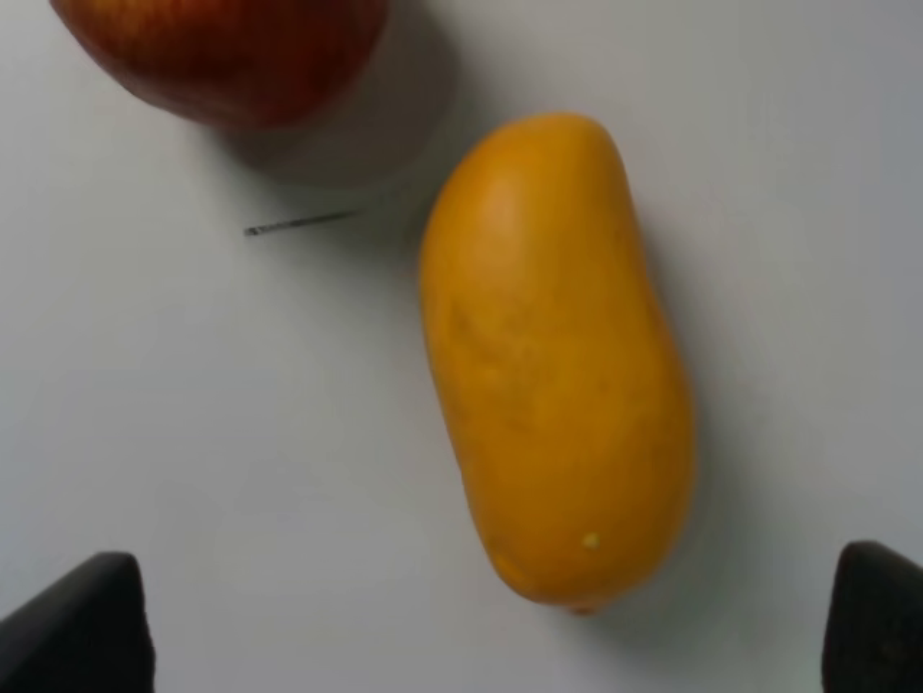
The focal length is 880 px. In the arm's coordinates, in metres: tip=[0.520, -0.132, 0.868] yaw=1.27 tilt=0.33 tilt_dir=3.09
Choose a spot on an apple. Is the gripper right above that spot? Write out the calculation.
Apple: at (224, 55)
Going straight down, the gripper lands at: (492, 445)
Offset right in the picture ≈ -0.059 m
Offset up in the picture ≈ 0.088 m
Picture right, in the arm's axes = (cos(yaw), sin(yaw)) = (cos(1.27), sin(1.27)) = (0.296, 0.955)
Picture up, in the arm's axes = (-sin(yaw), cos(yaw)) = (-0.955, 0.296)
Move = offset right × picture right + offset up × picture up = -0.059 × (0.296, 0.955) + 0.088 × (-0.955, 0.296) = (-0.102, -0.030) m
Goal = tip + move = (0.520, -0.132) + (-0.102, -0.030) = (0.418, -0.162) m
Length of the move = √((-0.102)² + (-0.030)²) = 0.106 m
Lined up (within 0.02 m)? 0.106 ≥ 0.02, so no
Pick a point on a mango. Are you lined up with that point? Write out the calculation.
Mango: at (555, 363)
Going straight down, the gripper lands at: (492, 445)
Offset right in the picture ≈ 0.015 m
Offset up in the picture ≈ 0.020 m
Picture right, in the arm's axes = (cos(yaw), sin(yaw)) = (cos(1.27), sin(1.27)) = (0.296, 0.955)
Picture up, in the arm's axes = (-sin(yaw), cos(yaw)) = (-0.955, 0.296)
Move = offset right × picture right + offset up × picture up = 0.015 × (0.296, 0.955) + 0.020 × (-0.955, 0.296) = (-0.015, 0.020) m
Goal = tip + move = (0.520, -0.132) + (-0.015, 0.020) = (0.505, -0.112) m
Length of the move = √((-0.015)² + 0.020²) = 0.025 m
Lined up (within 0.02 m)? 0.025 ≥ 0.02, so no
